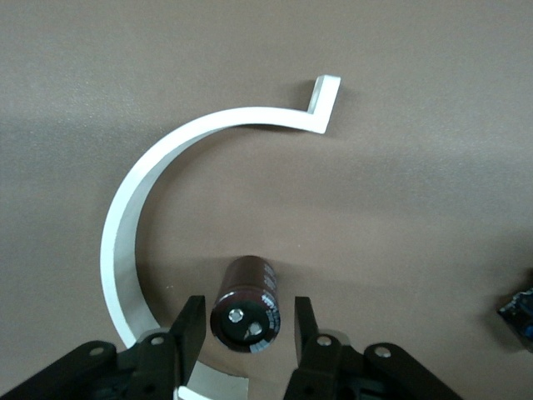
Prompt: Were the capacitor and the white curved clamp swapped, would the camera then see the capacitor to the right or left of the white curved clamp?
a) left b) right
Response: a) left

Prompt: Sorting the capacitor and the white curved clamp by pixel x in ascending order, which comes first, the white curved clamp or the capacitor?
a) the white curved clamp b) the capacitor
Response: a) the white curved clamp

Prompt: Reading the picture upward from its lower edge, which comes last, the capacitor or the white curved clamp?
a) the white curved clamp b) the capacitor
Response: a) the white curved clamp

